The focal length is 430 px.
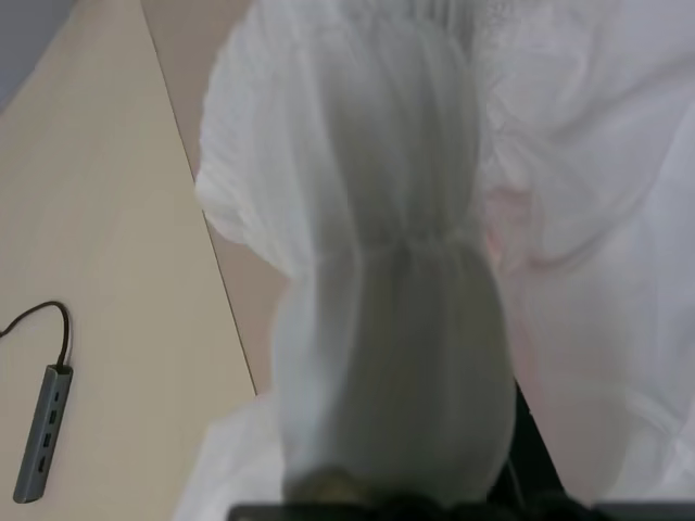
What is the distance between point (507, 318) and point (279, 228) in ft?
0.46

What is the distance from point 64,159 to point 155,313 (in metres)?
0.30

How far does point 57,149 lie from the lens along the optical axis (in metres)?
0.54

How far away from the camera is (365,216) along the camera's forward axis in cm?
10.0

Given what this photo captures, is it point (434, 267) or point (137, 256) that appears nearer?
point (434, 267)

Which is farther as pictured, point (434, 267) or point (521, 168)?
point (521, 168)

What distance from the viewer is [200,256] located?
34.3 centimetres

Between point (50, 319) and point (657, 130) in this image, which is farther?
point (50, 319)

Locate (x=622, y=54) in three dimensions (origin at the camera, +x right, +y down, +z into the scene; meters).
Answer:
(0.130, -0.096, 0.196)

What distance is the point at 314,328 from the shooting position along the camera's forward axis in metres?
0.09

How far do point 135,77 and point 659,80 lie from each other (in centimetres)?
47.1

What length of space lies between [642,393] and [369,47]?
17.5 centimetres

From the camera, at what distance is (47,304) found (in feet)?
1.58

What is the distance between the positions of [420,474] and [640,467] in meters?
0.15

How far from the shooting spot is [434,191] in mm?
101

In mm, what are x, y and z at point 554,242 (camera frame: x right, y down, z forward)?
(99, -9, 200)

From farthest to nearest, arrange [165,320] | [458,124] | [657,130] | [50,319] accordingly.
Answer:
[50,319], [165,320], [657,130], [458,124]

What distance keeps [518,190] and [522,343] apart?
0.07m

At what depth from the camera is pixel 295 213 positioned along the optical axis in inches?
4.24

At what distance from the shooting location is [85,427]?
0.40 m

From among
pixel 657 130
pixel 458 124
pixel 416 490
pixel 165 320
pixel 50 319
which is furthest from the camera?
pixel 50 319

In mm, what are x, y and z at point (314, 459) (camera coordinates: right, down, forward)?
(-5, 37, 80)

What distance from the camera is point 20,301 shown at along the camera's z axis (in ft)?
1.73
